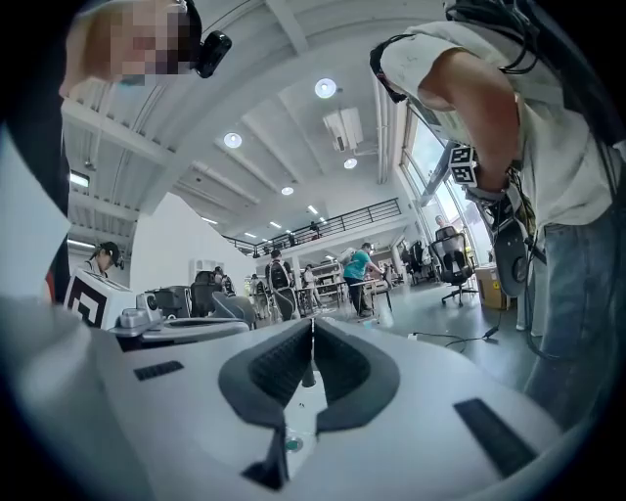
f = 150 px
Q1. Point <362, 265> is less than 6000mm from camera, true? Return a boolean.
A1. true

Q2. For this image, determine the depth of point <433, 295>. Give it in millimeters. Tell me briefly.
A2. The camera is separated from point <433, 295> by 2463mm.

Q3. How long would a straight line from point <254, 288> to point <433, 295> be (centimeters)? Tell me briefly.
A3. The vector from point <254, 288> to point <433, 295> has a length of 458.3cm.

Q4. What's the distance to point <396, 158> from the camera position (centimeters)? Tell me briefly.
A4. The depth of point <396, 158> is 430.6cm.

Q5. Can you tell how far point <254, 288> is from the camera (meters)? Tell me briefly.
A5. Point <254, 288> appears at a camera distance of 4.196m.

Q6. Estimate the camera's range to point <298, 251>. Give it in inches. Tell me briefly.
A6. From the lens, point <298, 251> is about 266.4in away.

